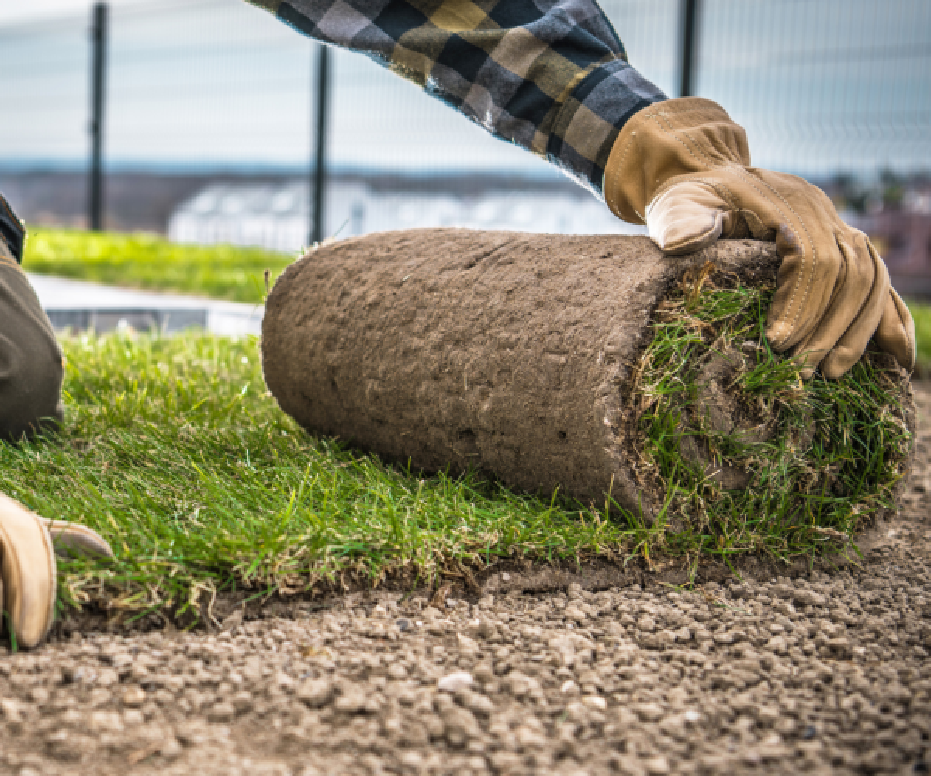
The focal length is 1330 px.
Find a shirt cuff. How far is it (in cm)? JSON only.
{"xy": [598, 120], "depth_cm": 87.9}
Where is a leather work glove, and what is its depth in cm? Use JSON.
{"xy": [759, 204], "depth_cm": 84.5}
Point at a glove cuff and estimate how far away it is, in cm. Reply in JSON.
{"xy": [669, 151], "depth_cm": 86.1}
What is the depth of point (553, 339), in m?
0.849
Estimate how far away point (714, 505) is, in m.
0.846
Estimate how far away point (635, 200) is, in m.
0.886
